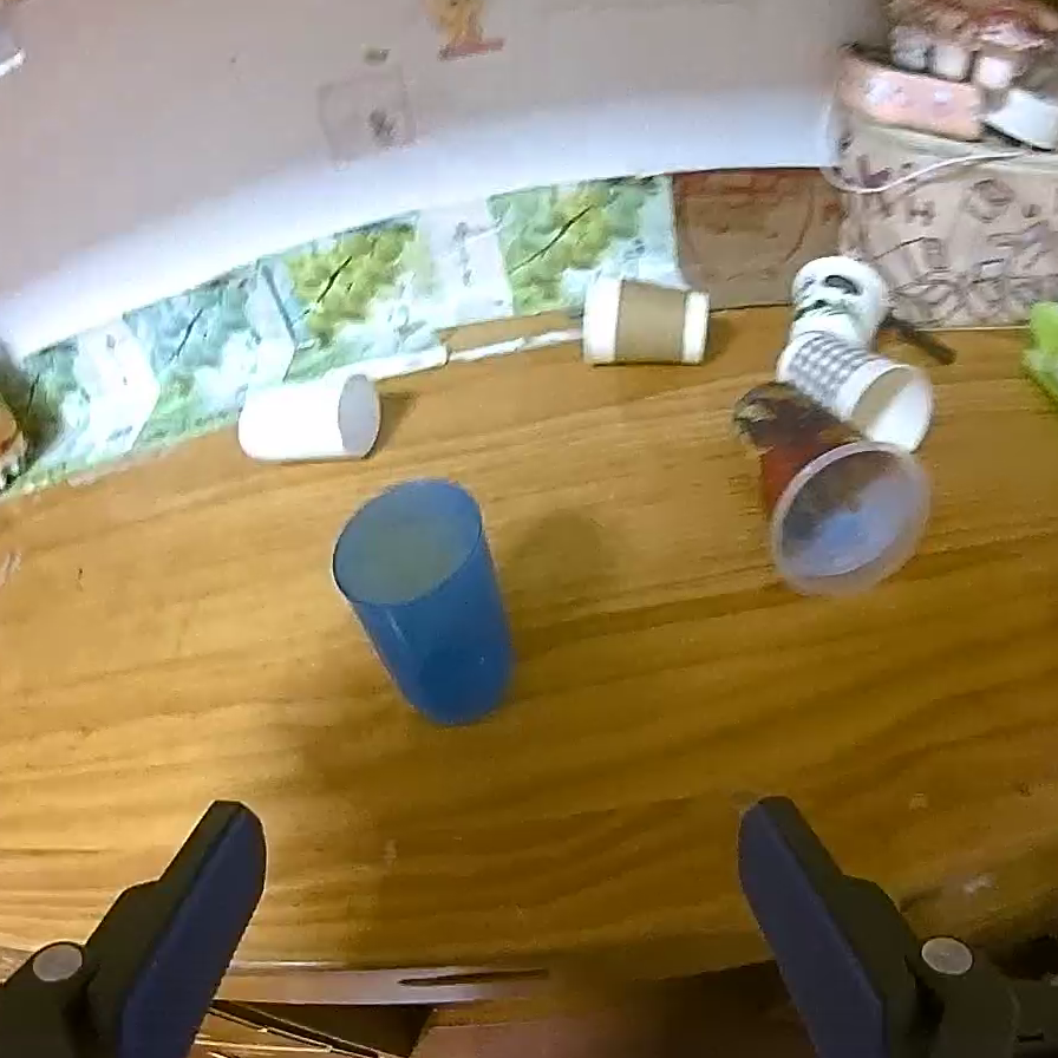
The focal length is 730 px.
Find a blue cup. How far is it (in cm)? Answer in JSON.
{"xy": [429, 593], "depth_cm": 27.2}
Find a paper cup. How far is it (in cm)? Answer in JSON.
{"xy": [646, 321], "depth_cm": 46.9}
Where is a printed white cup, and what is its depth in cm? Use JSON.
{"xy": [854, 376], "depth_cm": 36.7}
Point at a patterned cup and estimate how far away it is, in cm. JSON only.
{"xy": [835, 507], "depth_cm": 34.4}
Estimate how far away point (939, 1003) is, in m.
0.062
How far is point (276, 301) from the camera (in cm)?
60.4
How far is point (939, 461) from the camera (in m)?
0.397
